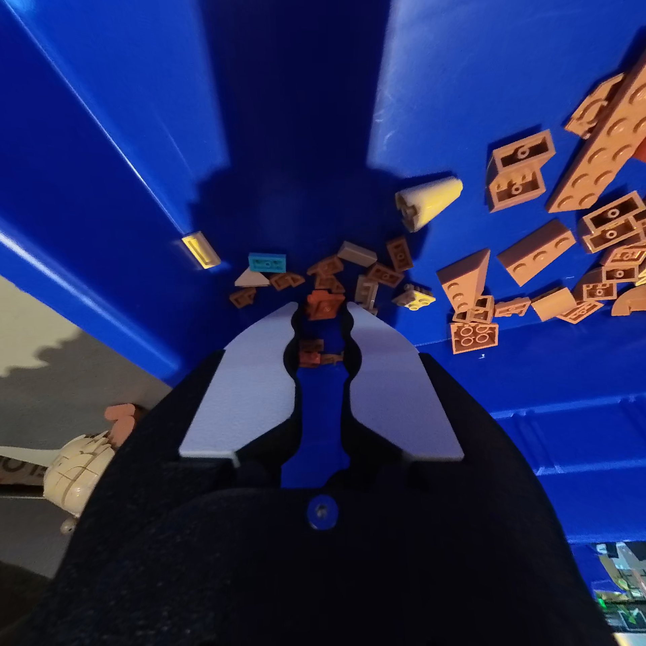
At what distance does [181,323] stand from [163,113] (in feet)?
0.23

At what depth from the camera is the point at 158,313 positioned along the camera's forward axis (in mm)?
97

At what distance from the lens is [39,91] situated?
71 mm

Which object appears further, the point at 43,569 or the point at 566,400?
the point at 43,569

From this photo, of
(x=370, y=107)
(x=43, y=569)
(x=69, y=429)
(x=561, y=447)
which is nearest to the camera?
(x=370, y=107)

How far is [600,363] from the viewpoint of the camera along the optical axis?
140mm

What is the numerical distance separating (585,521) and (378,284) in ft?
0.43

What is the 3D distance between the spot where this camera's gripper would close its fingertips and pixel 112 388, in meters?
0.18

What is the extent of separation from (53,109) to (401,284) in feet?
0.44

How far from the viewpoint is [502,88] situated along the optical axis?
80mm

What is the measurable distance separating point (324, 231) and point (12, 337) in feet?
0.65

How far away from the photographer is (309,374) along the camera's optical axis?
187 millimetres

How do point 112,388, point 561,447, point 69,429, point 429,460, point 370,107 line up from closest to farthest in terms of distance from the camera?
point 429,460, point 370,107, point 561,447, point 112,388, point 69,429

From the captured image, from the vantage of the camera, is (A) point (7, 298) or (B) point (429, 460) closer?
(B) point (429, 460)

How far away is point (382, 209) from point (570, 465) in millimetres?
141

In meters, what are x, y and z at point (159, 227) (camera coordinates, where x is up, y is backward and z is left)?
(0.036, -0.103, 0.062)

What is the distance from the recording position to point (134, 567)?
1.69 inches

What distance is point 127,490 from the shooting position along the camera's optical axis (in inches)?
2.20

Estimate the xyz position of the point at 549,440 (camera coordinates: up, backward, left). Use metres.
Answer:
(-0.056, -0.129, -0.108)

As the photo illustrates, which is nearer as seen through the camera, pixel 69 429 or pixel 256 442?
pixel 256 442

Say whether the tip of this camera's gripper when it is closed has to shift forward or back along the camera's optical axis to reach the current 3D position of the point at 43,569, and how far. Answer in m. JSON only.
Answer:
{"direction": "forward", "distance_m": 0.414}

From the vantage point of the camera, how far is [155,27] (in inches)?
2.76

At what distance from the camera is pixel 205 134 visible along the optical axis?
8.8cm

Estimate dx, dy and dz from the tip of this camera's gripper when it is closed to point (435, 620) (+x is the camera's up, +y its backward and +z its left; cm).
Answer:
(-5.1, 10.6, -1.7)

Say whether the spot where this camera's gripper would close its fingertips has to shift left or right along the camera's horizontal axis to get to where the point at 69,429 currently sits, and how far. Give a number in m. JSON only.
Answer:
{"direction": "left", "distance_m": 0.249}

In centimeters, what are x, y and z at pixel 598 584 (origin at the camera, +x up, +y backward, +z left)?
(-26.1, -27.0, -27.4)

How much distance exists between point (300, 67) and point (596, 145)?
9.6cm
